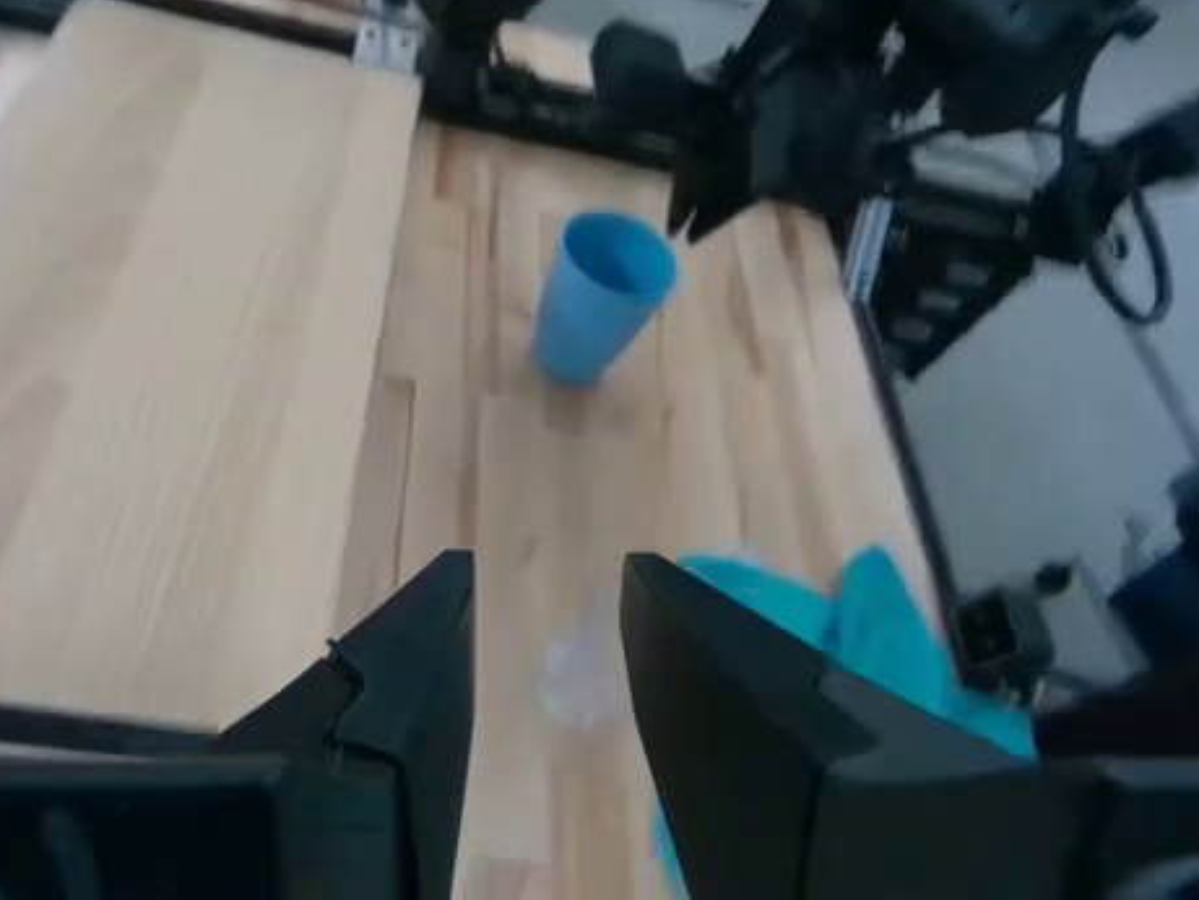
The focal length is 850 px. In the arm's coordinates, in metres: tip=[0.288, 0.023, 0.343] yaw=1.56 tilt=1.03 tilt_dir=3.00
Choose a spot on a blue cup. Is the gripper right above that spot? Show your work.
Blue cup: at (604, 297)
Where the gripper would land: (380, 885)
Offset right in the picture ≈ 0.117 m
Offset up in the picture ≈ 0.332 m
Picture right, in the arm's axes = (cos(yaw), sin(yaw)) = (cos(1.56), sin(1.56)) = (0.011, 1.000)
Picture up, in the arm's axes = (-sin(yaw), cos(yaw)) = (-1.000, 0.011)
Move = offset right × picture right + offset up × picture up = 0.117 × (0.011, 1.000) + 0.332 × (-1.000, 0.011) = (-0.331, 0.121) m
New position = tip + move = (0.288, 0.023) + (-0.331, 0.121) = (-0.043, 0.144) m
Length of the move = √((-0.331)² + 0.121²) = 0.352 m
Lined up (within 0.02 m)? 0.352 ≥ 0.02, so no
